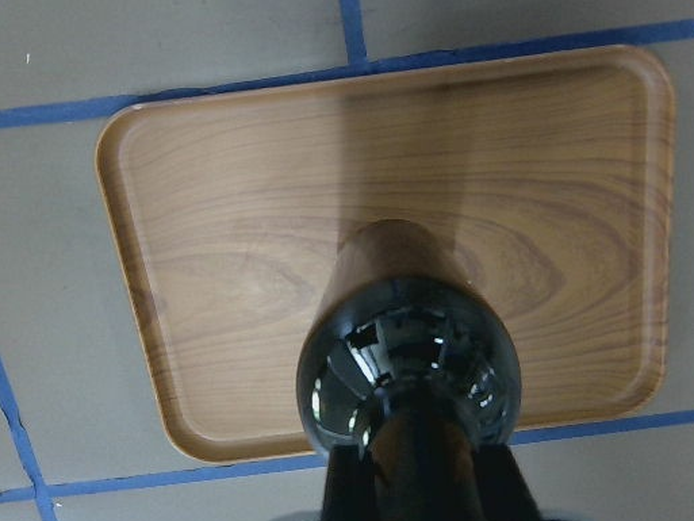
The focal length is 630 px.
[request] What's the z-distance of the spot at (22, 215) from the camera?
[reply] approx. 36.1 cm
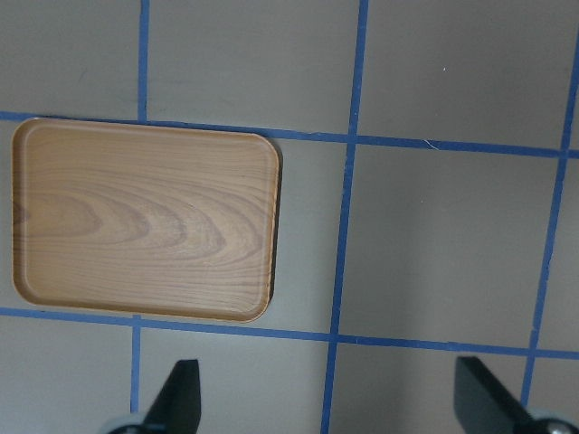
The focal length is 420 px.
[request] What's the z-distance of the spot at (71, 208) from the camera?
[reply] approx. 50.2 cm
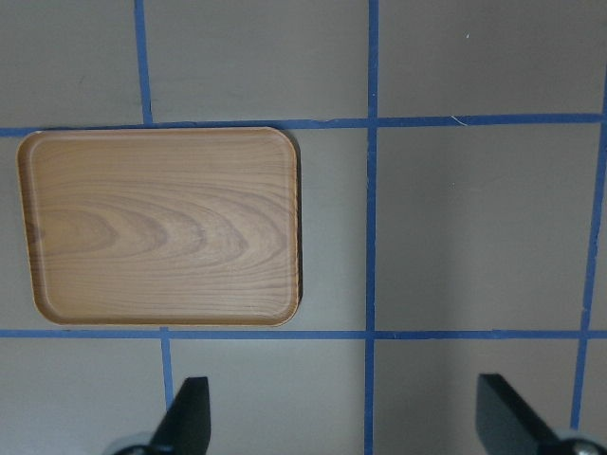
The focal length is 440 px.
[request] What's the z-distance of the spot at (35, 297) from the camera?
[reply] approx. 51.9 cm
